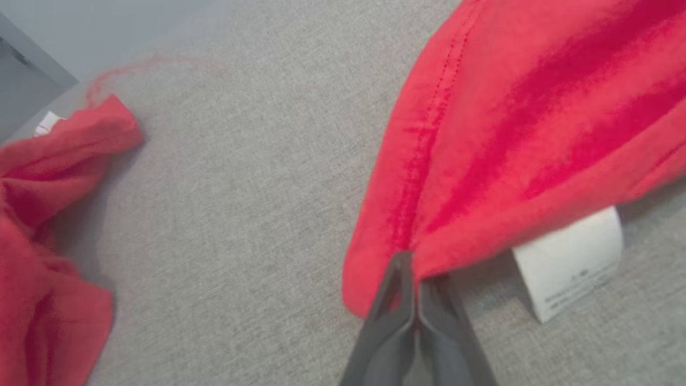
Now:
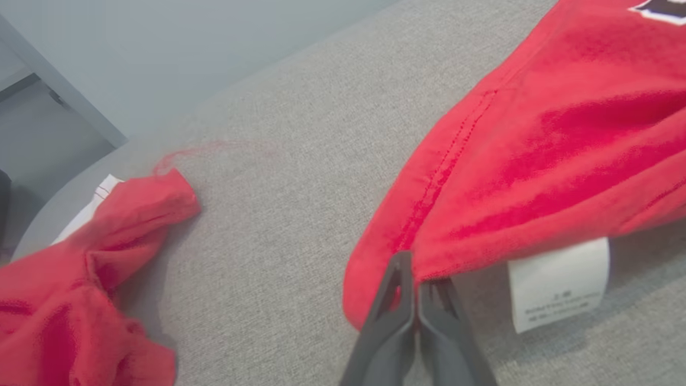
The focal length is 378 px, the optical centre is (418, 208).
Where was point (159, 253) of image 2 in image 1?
[99, 188]
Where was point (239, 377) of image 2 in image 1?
[182, 316]
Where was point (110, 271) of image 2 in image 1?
[35, 205]
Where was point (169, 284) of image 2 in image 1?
[109, 220]
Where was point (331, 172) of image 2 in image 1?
[288, 88]
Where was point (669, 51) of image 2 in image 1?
out of view
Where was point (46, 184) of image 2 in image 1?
hidden
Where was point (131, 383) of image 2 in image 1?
[58, 326]
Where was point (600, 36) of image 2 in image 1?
out of view
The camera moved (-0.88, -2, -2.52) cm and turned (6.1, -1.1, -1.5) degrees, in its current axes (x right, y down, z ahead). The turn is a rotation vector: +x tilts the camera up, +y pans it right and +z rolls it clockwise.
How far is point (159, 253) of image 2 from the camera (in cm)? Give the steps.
Match in image 1: (99, 188)
Lens distortion: too large to triangulate
Estimated depth ~ 21.6 cm
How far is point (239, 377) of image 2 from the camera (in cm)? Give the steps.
Match in image 1: (182, 316)
Lens distortion: small
With the camera's turn undone = (182, 316) rotated by (-6.1, 1.1, 1.5) degrees = (180, 353)
Parallax in x = 180 - 239 = -59 px
Pixels from centre = 180 - 418 = -238 px
Depth = (focal length * move right - pixels from centre * move ahead) / parallax = (378 * (-0.88) - (-238) * (-2.52)) / (-59) = (-332.64 - 599.76) / (-59) = -932.4 / (-59) = 15.8 cm
